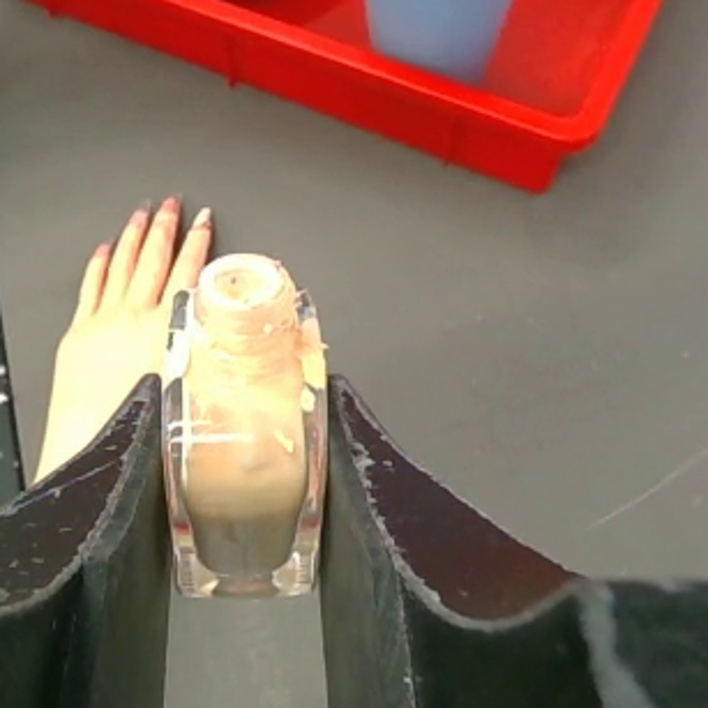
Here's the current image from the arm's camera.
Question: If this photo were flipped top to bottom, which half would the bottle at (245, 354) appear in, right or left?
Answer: left

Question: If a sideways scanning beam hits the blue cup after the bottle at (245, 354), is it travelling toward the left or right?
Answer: right

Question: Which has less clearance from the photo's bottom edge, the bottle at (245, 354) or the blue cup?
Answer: the bottle

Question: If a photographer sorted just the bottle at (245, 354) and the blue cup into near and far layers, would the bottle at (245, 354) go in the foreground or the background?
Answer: the foreground

